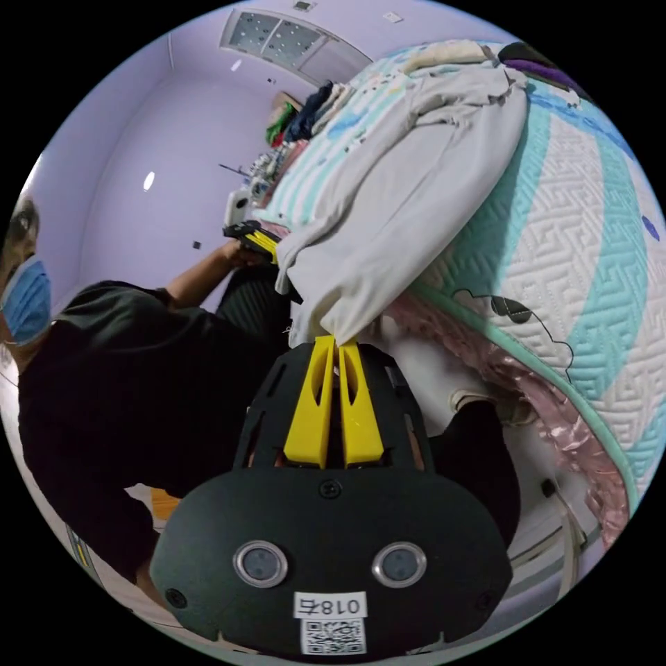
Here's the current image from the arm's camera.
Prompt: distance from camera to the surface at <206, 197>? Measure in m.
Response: 2.008 m

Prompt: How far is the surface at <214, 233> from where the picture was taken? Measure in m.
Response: 2.378 m

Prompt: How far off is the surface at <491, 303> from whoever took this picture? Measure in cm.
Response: 15.7 cm

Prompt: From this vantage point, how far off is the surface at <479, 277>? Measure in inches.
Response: 6.4 in

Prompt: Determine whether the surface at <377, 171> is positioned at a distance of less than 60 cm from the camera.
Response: yes

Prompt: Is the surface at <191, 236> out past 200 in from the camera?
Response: no

